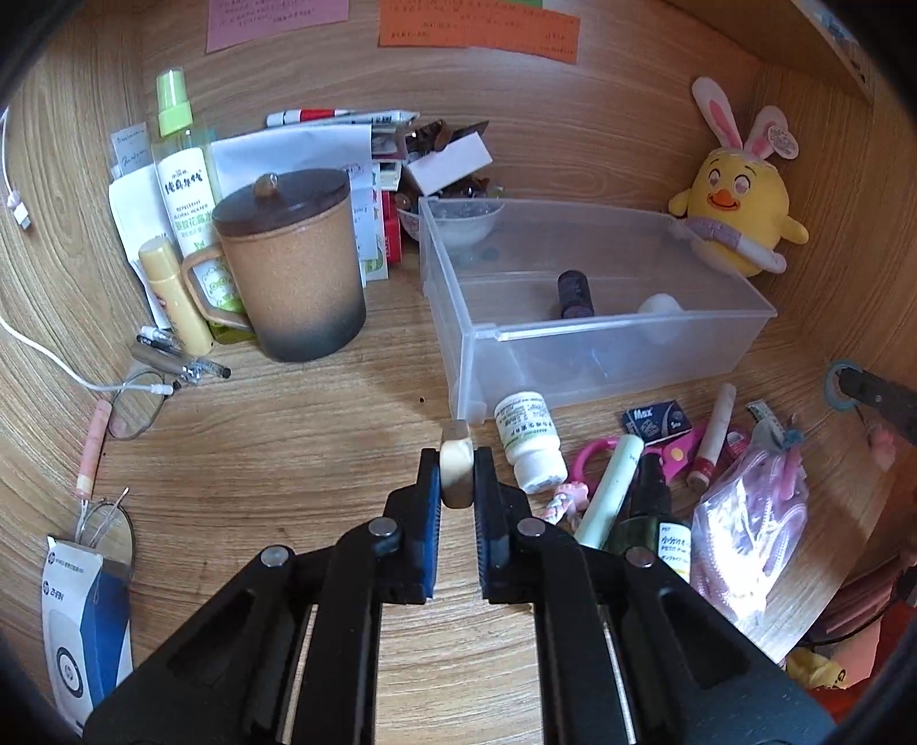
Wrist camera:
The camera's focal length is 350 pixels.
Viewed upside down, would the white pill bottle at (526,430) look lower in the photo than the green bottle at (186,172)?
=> No.
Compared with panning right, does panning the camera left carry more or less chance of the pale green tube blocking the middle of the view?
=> Less.
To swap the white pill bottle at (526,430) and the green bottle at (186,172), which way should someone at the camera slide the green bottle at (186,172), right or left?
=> Right.
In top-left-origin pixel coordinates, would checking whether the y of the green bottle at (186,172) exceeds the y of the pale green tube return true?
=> No.
